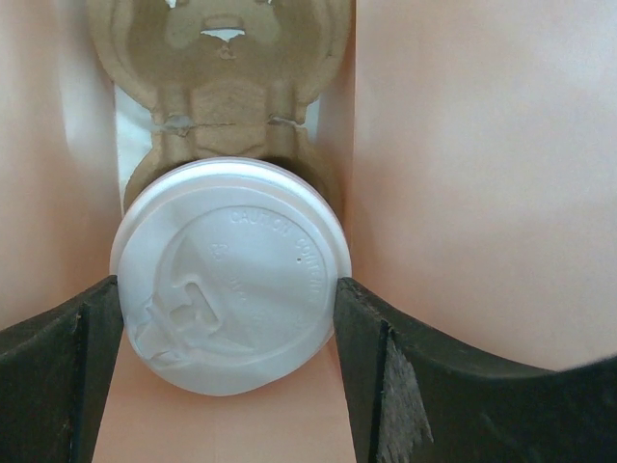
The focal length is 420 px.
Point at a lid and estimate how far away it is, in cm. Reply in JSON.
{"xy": [230, 251], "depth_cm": 14.6}
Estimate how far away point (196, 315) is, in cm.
15.0
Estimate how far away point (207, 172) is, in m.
0.14
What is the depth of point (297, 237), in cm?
14.6
